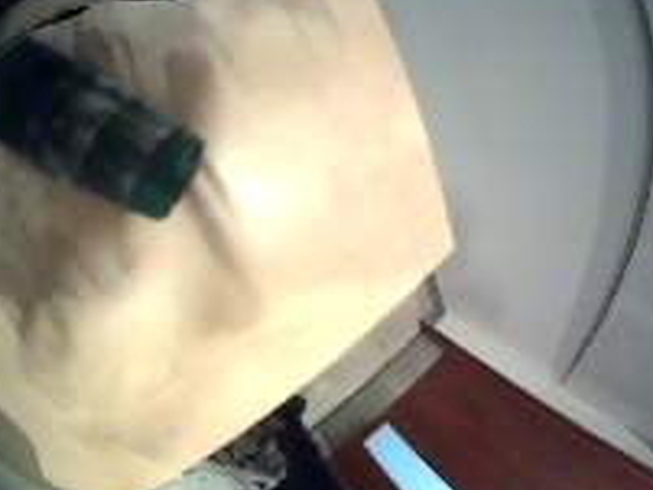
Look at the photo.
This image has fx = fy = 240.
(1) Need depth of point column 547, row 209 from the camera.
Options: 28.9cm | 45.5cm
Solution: 45.5cm
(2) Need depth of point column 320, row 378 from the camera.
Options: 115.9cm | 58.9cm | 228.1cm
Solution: 115.9cm
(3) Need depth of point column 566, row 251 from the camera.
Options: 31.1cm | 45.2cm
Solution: 45.2cm
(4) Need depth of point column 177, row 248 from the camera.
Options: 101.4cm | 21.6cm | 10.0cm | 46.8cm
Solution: 10.0cm
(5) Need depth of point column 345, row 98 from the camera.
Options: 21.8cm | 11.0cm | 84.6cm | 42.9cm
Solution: 11.0cm
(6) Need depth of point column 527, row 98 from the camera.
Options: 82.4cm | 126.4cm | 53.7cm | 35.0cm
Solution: 35.0cm
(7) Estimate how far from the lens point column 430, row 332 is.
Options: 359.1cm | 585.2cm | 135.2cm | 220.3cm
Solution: 135.2cm
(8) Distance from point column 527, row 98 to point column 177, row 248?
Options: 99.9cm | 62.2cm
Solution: 62.2cm
